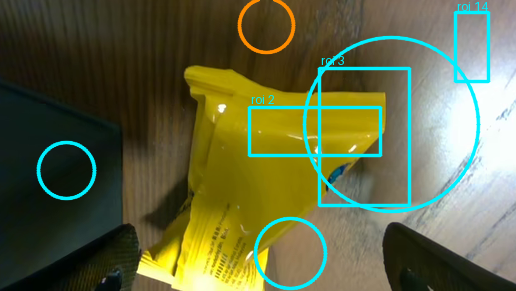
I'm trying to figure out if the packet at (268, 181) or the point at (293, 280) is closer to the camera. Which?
The packet at (268, 181) is closer.

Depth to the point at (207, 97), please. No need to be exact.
8 centimetres, roughly.

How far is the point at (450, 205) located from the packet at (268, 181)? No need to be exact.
Approximately 7 centimetres.

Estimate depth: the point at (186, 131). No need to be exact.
I'd estimate 11 centimetres.

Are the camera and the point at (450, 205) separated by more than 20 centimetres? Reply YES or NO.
NO

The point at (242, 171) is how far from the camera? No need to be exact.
8 centimetres or so.

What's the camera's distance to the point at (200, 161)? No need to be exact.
The depth is 8 centimetres.

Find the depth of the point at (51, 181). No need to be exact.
Maybe 9 centimetres.

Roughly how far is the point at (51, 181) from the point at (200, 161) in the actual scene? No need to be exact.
Somewhere around 5 centimetres.

